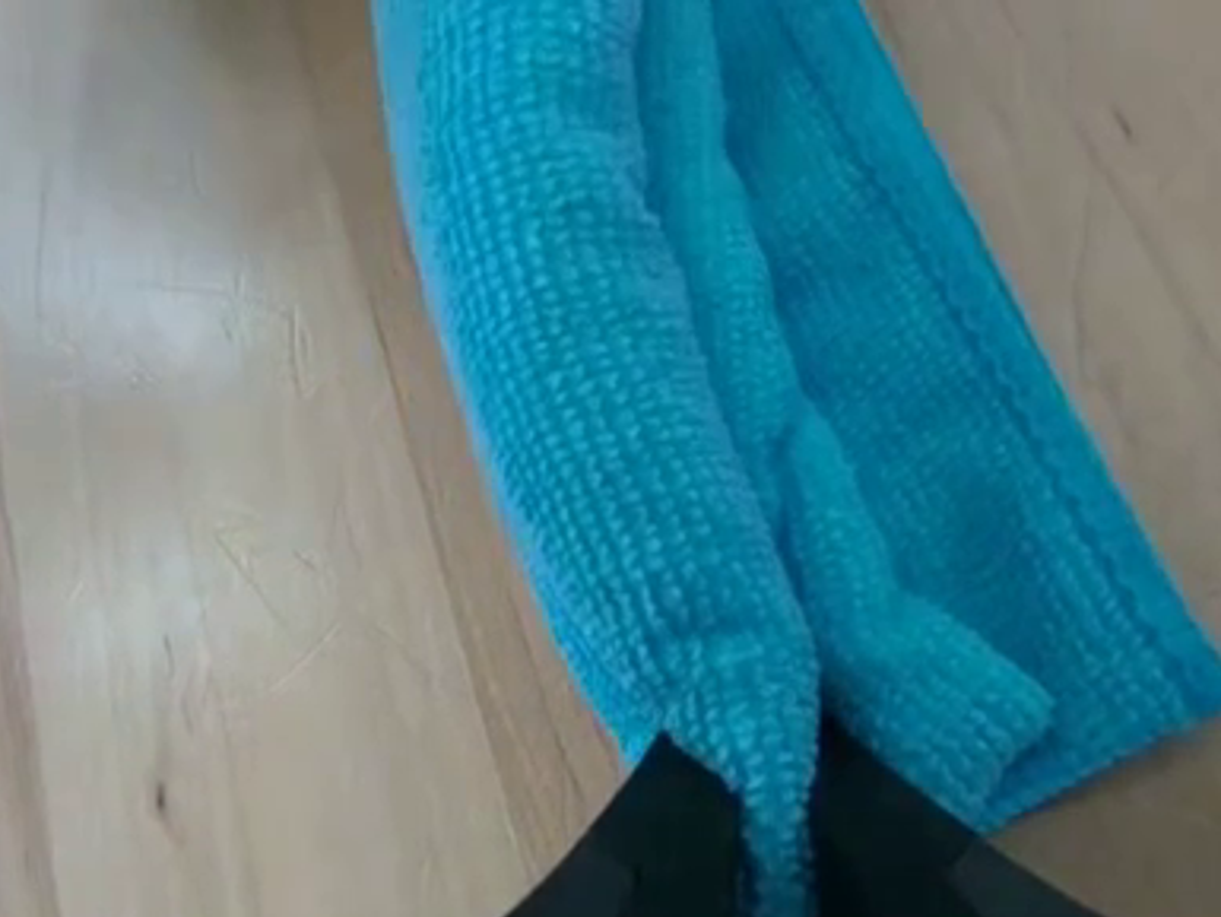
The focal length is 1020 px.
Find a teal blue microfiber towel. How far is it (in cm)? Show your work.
Pixel: (829, 534)
Edges: (516, 537), (997, 280)
Span in the image = sqrt((997 - 516)^2 + (537 - 280)^2) = 545 px
True span ≈ 6.1 cm
Depth = focal length * true span / span in the image = 1020 * 6.1 / 545 = 11.4 cm
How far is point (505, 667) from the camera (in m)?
0.130
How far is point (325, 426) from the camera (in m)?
0.149
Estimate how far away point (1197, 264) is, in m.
0.104
